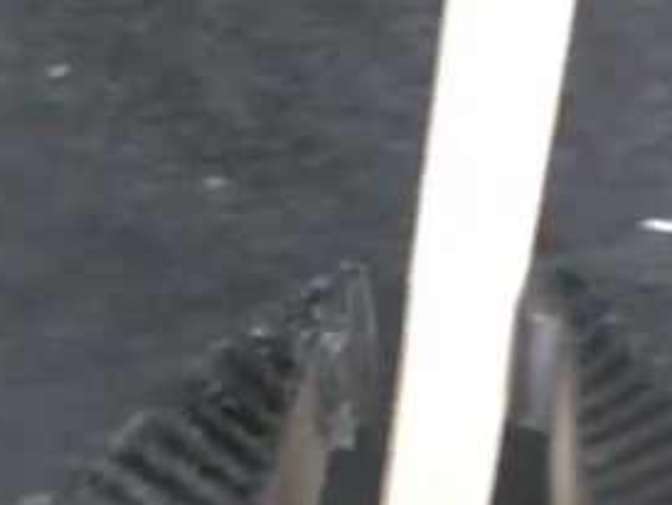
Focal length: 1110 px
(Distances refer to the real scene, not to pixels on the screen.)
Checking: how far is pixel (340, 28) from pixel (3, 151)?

Approximately 3.9 centimetres.

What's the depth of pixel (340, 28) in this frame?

Approximately 11.4 centimetres.

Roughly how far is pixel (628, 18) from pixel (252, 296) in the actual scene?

Approximately 5.1 centimetres.

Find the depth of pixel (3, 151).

Approximately 12.4 centimetres.

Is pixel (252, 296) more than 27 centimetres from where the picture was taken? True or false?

False.

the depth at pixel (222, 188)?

Approximately 12.3 centimetres.

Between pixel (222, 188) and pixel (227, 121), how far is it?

Approximately 0.8 centimetres.

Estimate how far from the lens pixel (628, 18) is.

Approximately 11.0 centimetres.

